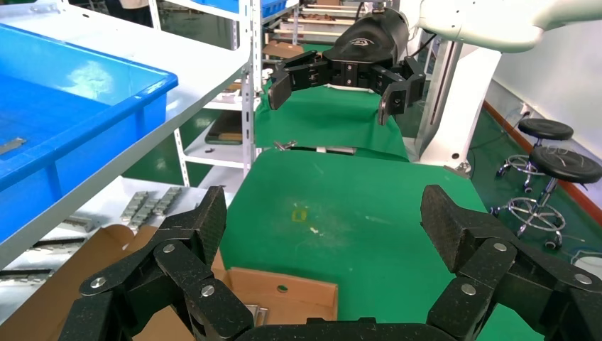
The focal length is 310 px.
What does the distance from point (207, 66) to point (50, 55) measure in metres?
0.27

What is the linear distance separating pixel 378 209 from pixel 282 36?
1.99m

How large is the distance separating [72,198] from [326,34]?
2.41 metres

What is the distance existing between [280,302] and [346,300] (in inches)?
4.36

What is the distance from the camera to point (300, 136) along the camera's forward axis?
55.70 inches

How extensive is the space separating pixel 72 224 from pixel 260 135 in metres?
0.83

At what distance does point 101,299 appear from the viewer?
0.282 ft

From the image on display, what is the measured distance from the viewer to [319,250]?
59.7cm

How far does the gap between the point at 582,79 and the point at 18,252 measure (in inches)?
119.75

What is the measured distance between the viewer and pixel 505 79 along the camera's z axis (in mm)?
3083

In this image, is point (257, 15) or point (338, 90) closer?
point (257, 15)

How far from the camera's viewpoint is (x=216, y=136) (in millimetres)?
1817

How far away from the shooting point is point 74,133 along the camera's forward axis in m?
0.27

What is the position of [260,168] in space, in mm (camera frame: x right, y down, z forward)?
(-110, -17, 822)

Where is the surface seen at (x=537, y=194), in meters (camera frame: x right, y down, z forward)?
(1.679, 0.142, 2.177)

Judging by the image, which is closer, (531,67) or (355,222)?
(355,222)

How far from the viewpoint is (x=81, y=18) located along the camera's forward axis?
0.71m

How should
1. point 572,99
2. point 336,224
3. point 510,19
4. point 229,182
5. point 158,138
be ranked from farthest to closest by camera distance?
1. point 572,99
2. point 229,182
3. point 336,224
4. point 510,19
5. point 158,138

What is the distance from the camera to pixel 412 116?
3.14 metres

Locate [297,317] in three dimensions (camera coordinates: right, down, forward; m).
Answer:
(-0.007, 0.224, 0.480)

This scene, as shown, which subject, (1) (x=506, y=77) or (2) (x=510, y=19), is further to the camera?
(1) (x=506, y=77)

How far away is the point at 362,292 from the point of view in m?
0.53

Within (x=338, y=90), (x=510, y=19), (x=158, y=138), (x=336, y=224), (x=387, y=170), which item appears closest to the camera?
(x=158, y=138)
